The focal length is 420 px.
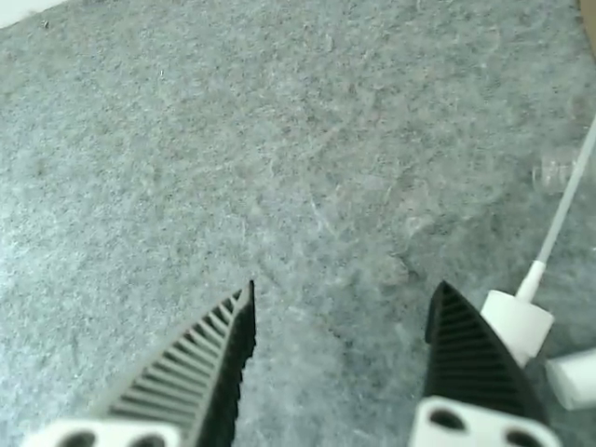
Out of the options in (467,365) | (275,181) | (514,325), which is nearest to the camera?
(467,365)

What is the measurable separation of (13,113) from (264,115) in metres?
0.191

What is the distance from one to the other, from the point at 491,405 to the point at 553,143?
140mm

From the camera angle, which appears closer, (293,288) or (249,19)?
(293,288)

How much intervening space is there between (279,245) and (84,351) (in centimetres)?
10.9

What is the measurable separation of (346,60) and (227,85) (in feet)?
0.227

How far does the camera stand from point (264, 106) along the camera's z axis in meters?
0.228

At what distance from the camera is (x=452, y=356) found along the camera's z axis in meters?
0.093

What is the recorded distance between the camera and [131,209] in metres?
0.229

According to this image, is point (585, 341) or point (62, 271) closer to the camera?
point (585, 341)

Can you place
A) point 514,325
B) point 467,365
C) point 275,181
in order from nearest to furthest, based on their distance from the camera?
1. point 467,365
2. point 514,325
3. point 275,181

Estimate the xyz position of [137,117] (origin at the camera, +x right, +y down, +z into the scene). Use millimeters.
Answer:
(-96, -66, 254)

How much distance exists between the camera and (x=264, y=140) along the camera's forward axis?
0.221 meters

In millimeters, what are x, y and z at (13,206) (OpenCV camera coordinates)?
(-173, -13, 257)

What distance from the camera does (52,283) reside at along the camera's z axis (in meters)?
0.226

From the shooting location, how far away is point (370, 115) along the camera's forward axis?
207 mm

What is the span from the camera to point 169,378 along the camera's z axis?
87mm

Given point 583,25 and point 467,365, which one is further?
point 583,25

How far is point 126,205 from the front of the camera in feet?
0.760

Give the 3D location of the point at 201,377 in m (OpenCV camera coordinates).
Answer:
(-0.020, 0.031, 0.088)

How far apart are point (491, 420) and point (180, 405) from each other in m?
0.056

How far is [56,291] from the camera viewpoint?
22.3 cm

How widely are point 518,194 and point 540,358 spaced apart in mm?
65
